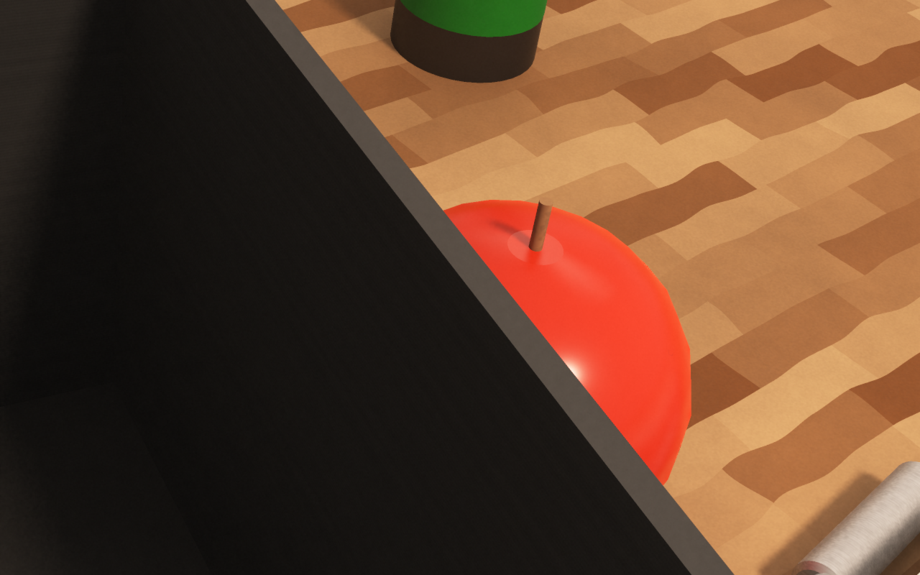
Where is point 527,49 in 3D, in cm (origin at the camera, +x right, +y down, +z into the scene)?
(1.9, -6.8, 46.4)

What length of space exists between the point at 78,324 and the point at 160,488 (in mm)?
37

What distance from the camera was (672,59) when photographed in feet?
1.602

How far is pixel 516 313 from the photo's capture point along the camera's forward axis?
188mm

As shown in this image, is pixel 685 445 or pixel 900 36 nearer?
pixel 685 445

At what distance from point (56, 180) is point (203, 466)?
0.059 m

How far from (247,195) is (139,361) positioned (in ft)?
0.264

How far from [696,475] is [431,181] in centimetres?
11.3

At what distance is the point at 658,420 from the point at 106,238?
4.37 inches

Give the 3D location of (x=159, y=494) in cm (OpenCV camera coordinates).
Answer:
(-5.8, 4.0, 31.6)

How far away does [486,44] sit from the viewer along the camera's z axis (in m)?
0.453

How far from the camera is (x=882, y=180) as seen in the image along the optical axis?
1.488 ft

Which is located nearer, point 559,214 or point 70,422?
point 559,214

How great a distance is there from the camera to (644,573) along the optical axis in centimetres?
16.8

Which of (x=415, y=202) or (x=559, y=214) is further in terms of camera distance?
(x=559, y=214)

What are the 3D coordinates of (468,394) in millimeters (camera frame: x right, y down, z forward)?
(1, 13, 196)

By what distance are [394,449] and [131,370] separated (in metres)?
0.120

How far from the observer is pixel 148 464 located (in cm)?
32.1

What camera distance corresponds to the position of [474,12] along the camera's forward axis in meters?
0.446

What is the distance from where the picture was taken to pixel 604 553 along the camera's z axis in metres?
0.174

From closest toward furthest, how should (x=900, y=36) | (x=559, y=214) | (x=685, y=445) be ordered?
(x=559, y=214) → (x=685, y=445) → (x=900, y=36)

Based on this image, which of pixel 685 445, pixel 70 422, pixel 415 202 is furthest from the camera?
pixel 685 445

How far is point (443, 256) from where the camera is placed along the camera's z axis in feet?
0.639
